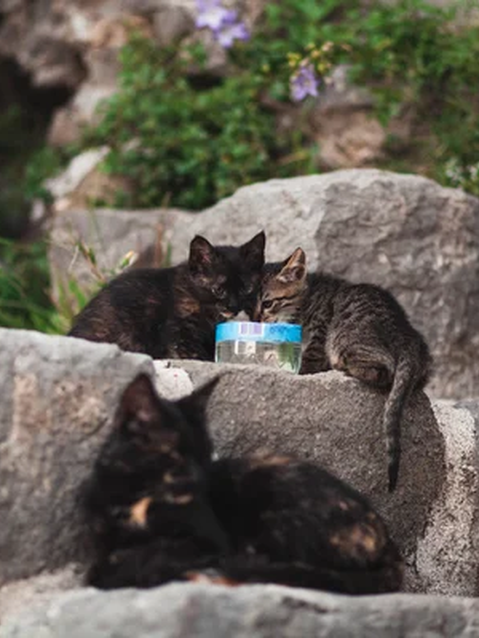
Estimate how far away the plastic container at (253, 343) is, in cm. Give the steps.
Edges: (215, 338), (301, 349)
True size ≈ 27.3 cm
Size in pixels = √((301 − 215)² + (349 − 338)²) = 87 px
Focal length ≈ 1010 px
Distance = focal length × true size / size in pixels = 1010 × 27.3 / 87 = 316.9 cm
